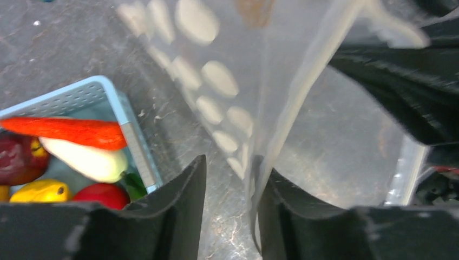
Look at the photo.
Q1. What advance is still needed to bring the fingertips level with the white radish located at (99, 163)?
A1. 0.079 m

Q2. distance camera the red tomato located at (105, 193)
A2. 0.302 m

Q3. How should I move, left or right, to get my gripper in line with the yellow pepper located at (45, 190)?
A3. left

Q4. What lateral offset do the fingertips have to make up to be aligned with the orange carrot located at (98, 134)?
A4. 0.162 m left

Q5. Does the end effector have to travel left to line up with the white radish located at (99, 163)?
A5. yes

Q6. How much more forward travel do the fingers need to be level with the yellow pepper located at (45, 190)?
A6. 0.046 m

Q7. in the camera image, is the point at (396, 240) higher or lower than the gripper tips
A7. lower

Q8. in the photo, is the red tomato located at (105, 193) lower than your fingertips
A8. yes

